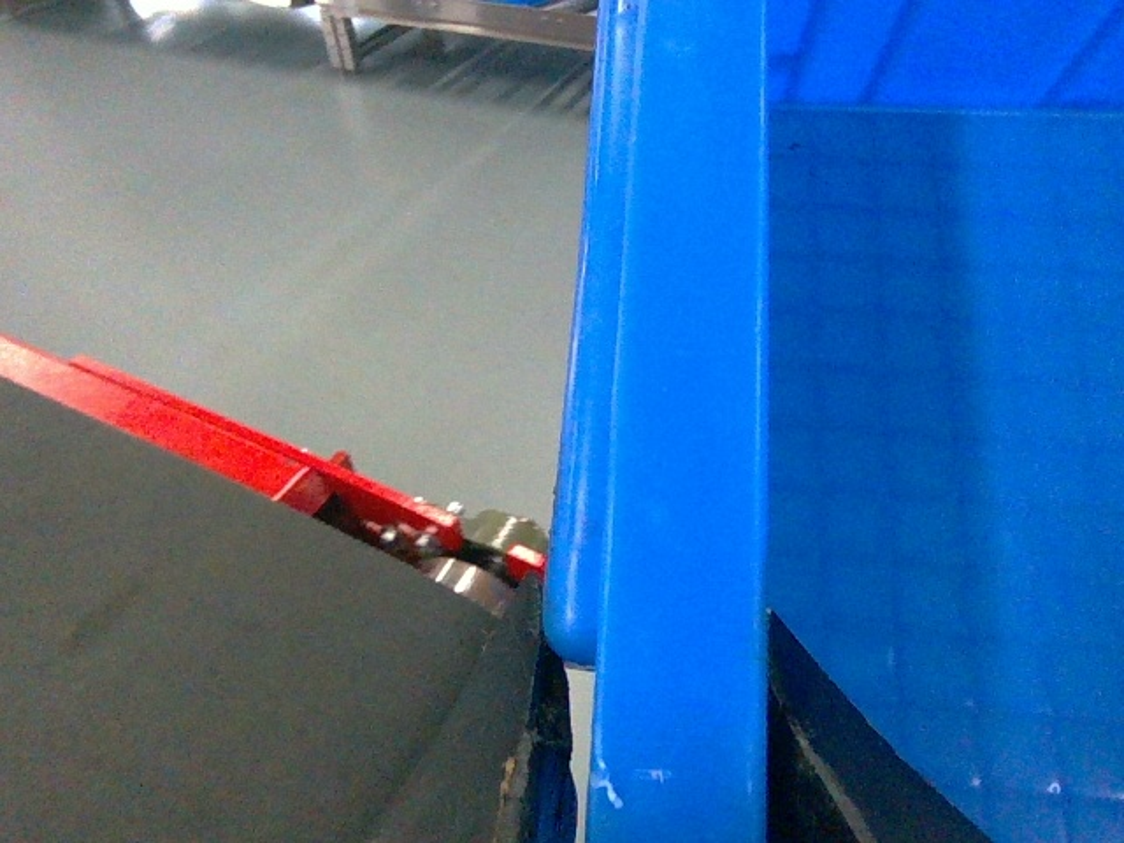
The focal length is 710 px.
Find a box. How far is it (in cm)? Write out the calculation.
Pixel: (678, 438)
Edge pixels: (564, 421), (766, 421)
Size in pixels = 766 - 564 = 202 px
Real size ≈ 2.0 cm
Distance = focal length · real size / size in pixels = 710 · 2.0 / 202 = 7.0 cm
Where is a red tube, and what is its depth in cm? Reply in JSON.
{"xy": [213, 438], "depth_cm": 50.2}
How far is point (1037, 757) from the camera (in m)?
0.202
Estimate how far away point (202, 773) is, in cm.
33.0
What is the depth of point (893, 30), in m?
0.237
